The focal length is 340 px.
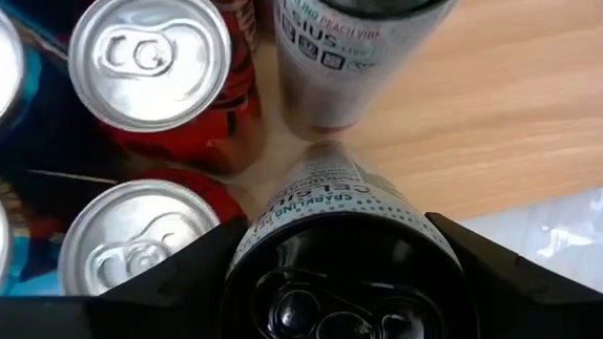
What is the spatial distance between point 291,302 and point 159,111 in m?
0.08

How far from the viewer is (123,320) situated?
4.5 cm

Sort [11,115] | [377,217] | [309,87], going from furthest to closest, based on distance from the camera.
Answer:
[309,87] → [11,115] → [377,217]

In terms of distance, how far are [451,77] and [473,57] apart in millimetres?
23

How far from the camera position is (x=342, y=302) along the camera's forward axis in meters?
0.07

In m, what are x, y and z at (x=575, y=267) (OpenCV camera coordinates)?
(0.224, 0.080, 0.280)

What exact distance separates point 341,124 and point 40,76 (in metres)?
0.14

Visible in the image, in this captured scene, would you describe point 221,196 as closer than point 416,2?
No

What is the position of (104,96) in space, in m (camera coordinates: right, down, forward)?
(-0.065, -0.024, 0.110)

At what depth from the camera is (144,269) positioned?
10.5cm

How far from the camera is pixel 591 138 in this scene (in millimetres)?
243

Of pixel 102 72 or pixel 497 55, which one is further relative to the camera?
pixel 497 55

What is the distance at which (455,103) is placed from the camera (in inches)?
9.51

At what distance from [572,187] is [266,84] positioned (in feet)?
0.74

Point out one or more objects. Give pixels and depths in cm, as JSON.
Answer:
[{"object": "white can", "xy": [339, 213], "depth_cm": 6.6}, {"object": "shelf", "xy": [502, 113], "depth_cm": 24.2}]

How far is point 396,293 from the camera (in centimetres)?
6.7

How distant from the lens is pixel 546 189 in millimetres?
238

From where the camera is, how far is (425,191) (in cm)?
23.4
